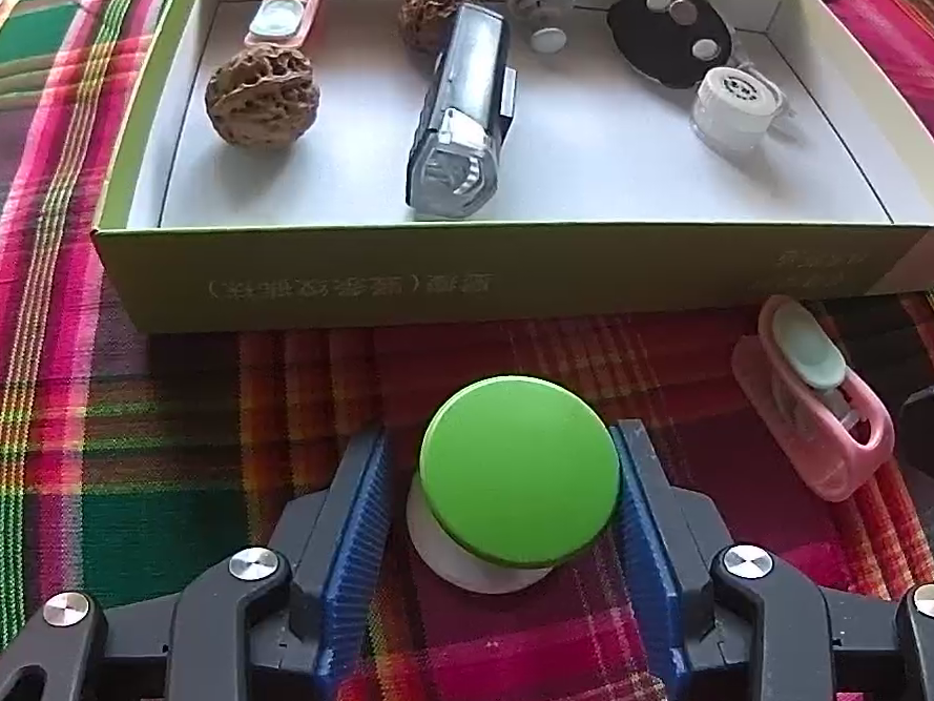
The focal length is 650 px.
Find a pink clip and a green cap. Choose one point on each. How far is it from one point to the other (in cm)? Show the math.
Pink clip: at (820, 411), depth ≈ 12.9 cm
Green cap: at (516, 458), depth ≈ 9.5 cm
Gap in the image plane ≈ 6.9 cm
Depth gap = 12.9 - 9.5 = 3.4 cm
Distance = √(gap in the image plane² + depth gap²) = √(6.9² + 3.4²) = 7.7 cm
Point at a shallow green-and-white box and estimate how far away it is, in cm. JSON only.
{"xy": [627, 230], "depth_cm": 12.9}
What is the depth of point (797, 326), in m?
0.139
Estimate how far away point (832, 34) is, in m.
0.225
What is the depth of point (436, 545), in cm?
11.2
